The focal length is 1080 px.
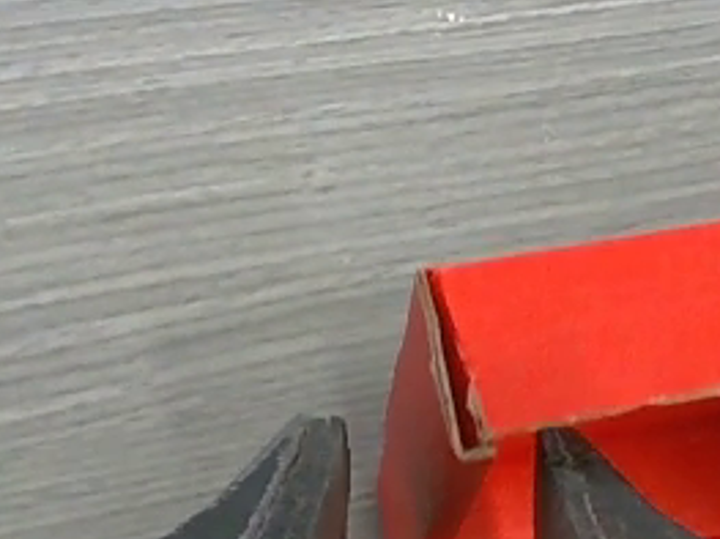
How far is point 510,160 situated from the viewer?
0.219m

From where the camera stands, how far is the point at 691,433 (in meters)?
0.187

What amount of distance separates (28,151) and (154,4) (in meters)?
0.040

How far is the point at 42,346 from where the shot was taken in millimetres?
198

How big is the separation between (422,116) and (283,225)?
37 millimetres

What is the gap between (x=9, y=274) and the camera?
0.202m

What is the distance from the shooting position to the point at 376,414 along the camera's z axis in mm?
198

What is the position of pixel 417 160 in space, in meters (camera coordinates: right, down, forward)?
(0.012, -0.022, 0.217)

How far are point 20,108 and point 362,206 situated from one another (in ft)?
0.223

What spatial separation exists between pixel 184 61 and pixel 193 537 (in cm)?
13.8

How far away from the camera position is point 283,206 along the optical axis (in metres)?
0.211

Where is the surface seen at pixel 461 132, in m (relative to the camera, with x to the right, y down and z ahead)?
(0.021, -0.028, 0.220)

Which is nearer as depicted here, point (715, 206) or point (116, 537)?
point (116, 537)

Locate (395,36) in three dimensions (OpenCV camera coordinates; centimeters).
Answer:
(0.8, -4.8, 22.7)

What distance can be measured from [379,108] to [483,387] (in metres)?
0.112

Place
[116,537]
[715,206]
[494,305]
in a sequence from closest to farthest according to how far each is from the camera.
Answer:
[494,305], [116,537], [715,206]

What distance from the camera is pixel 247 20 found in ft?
0.738

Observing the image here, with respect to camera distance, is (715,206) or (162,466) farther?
(715,206)

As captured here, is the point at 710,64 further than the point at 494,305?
Yes

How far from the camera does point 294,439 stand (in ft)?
0.441

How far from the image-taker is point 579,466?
0.119m

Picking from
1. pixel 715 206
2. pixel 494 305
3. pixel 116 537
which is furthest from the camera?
pixel 715 206

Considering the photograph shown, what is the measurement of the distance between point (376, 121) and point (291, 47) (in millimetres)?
23
